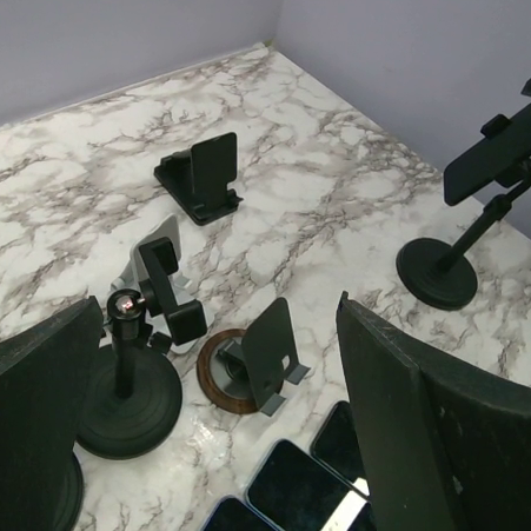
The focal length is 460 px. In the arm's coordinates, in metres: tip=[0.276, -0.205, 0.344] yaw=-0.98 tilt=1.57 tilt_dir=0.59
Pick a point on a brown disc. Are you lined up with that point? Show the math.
Brown disc: at (213, 389)
Where the gripper would land if lowered straight down: (158, 515)
Gap right in the image ≈ 0.043 m
Gap up in the image ≈ 0.112 m
Image right, in the arm's axes = (cos(yaw), sin(yaw)) = (cos(-0.98), sin(-0.98)) = (0.557, -0.830)
Image up, in the arm's axes = (-sin(yaw), cos(yaw)) = (0.830, 0.557)
Move = gap right × image right + gap up × image up = 0.043 × (0.557, -0.830) + 0.112 × (0.830, 0.557) = (0.117, 0.027) m
Goal = tip + move = (0.276, -0.205) + (0.117, 0.027) = (0.393, -0.178) m
Length of the move = √(0.117² + 0.027²) = 0.120 m
Lined up (within 0.02 m)? 0.120 ≥ 0.02, so no
